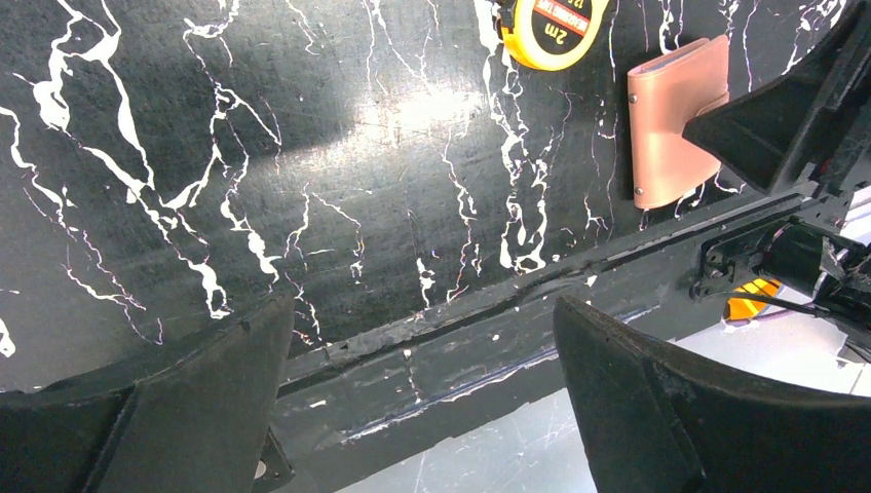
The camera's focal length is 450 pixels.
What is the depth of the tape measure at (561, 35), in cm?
26.6
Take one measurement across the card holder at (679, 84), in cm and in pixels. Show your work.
True size ≈ 10.6 cm
Edges: (677, 50), (685, 193)
Size in pixels = √((685 - 677)² + (193 - 50)²) = 143 px
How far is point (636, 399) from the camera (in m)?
0.09
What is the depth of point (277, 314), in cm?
13.8
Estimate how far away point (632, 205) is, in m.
0.36
